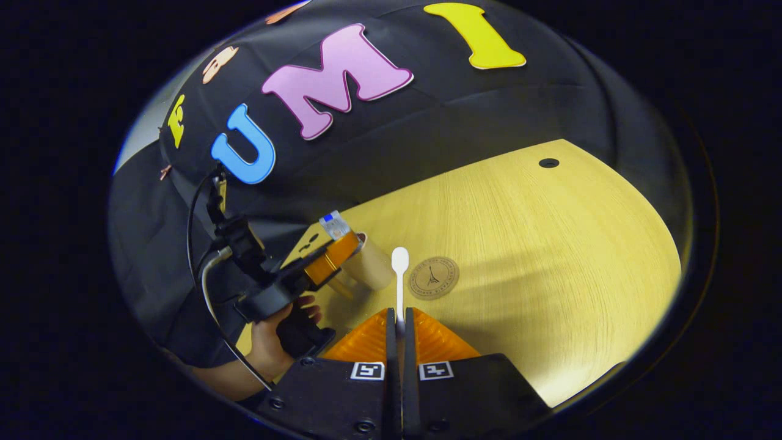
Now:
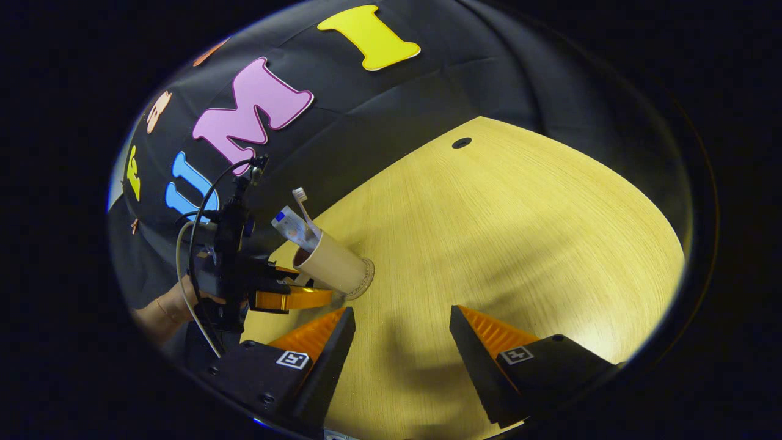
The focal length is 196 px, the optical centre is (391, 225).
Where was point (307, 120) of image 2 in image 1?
[400, 98]
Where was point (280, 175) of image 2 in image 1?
[355, 148]
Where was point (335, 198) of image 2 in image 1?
[405, 184]
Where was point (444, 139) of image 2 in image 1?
[529, 153]
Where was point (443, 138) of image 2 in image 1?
[527, 151]
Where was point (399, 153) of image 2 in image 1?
[483, 155]
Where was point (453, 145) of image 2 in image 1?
[540, 163]
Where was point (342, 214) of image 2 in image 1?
[414, 203]
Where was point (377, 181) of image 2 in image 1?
[457, 178]
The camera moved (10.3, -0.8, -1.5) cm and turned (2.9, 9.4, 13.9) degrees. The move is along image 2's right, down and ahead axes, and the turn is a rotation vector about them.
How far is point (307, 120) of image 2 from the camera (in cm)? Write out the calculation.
In image 1: (400, 98)
Lens distortion: too large to triangulate
Depth ≈ 43.9 cm
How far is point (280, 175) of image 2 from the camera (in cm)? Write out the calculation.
In image 1: (355, 148)
Lens distortion: too large to triangulate
Depth ≈ 54.2 cm
